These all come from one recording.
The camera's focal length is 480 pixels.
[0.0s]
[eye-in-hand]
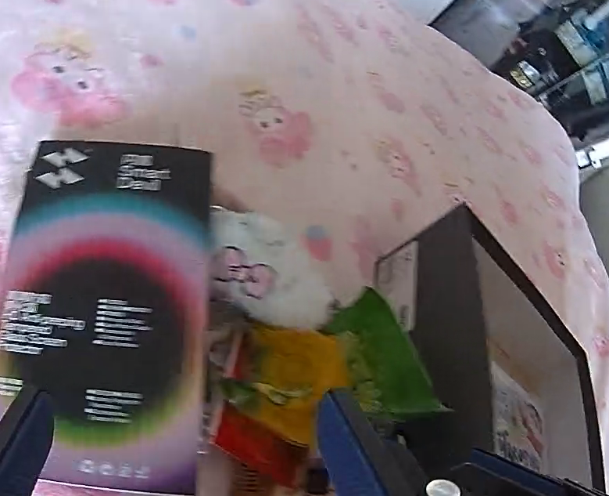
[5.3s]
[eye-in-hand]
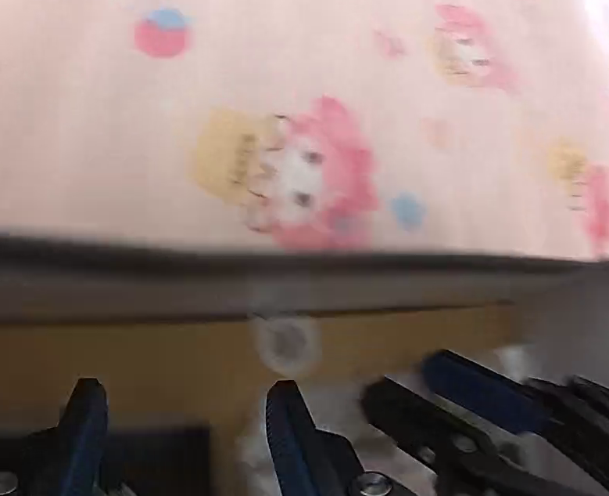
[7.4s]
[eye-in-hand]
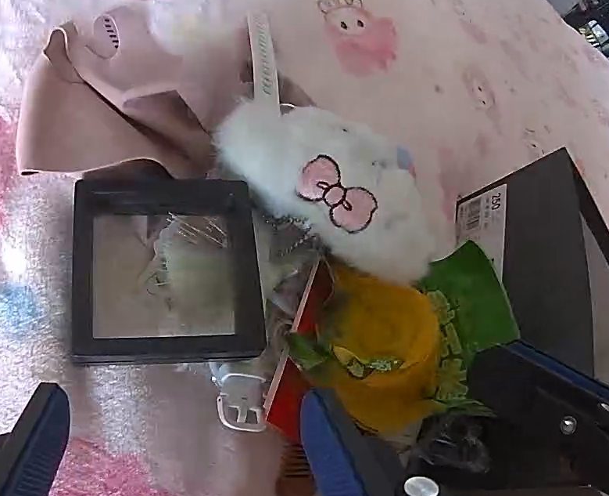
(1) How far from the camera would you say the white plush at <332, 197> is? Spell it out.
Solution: Nineteen centimetres.
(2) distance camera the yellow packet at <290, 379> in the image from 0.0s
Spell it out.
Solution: Twenty-five centimetres.
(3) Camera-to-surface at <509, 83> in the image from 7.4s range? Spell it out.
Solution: Sixty-one centimetres.
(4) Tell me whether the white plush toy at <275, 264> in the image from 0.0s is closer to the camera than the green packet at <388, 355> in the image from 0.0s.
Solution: Yes.
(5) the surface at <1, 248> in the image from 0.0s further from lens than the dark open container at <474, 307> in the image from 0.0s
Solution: No.
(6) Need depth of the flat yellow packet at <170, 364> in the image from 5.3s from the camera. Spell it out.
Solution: Seventeen centimetres.
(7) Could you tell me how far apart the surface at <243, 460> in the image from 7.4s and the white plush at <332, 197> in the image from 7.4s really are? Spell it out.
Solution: Eleven centimetres.
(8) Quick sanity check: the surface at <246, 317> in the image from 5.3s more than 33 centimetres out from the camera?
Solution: No.
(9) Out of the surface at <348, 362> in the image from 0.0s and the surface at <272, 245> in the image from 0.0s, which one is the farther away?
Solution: The surface at <348, 362> in the image from 0.0s.
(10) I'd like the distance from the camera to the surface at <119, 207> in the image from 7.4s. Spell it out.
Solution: Eighteen centimetres.
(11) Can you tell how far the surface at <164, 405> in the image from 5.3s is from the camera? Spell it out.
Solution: Seventeen centimetres.
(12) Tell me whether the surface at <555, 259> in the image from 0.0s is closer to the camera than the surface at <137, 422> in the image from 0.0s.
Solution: No.
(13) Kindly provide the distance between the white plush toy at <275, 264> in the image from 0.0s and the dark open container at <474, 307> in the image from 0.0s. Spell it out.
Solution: Fifteen centimetres.
